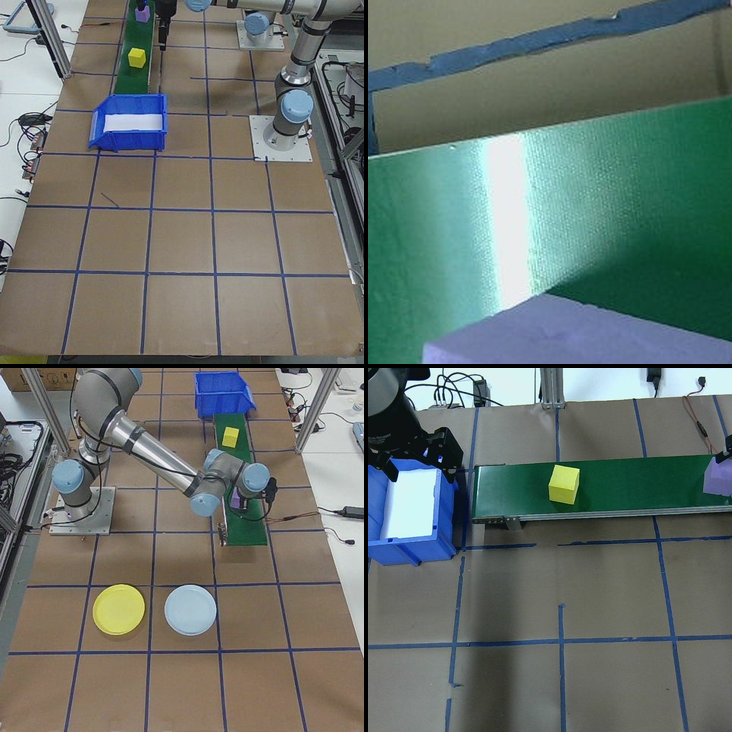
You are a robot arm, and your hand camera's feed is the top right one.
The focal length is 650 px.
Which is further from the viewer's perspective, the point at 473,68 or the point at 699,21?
the point at 473,68

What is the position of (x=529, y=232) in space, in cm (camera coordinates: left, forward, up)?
(0.7, 20.6, -1.6)

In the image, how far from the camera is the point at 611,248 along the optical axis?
194mm

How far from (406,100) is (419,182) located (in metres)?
0.095

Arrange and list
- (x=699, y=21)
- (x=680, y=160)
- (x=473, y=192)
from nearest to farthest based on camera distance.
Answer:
(x=680, y=160) → (x=473, y=192) → (x=699, y=21)

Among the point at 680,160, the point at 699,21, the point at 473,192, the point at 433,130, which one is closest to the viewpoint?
the point at 680,160

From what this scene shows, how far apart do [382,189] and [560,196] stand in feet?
0.230

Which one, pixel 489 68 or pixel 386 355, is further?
pixel 489 68

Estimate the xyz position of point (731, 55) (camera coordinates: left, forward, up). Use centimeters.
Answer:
(-6.5, 24.3, 4.5)

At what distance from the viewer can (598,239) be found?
0.643ft

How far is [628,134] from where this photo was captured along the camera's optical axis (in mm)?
190

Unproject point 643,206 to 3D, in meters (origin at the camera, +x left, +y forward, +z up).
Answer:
(-0.027, 0.189, -0.007)

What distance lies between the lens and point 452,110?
0.297m

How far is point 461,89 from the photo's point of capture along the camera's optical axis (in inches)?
11.59

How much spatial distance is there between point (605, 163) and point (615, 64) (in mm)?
81

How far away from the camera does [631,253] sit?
19.2 centimetres

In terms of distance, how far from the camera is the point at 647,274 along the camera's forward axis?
0.190 m

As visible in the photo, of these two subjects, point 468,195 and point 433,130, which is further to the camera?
point 433,130

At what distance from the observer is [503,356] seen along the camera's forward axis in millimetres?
154

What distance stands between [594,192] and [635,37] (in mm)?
88

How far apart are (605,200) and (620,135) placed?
0.76 inches

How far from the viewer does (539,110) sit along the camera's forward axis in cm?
27.8

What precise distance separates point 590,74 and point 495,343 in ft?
0.454
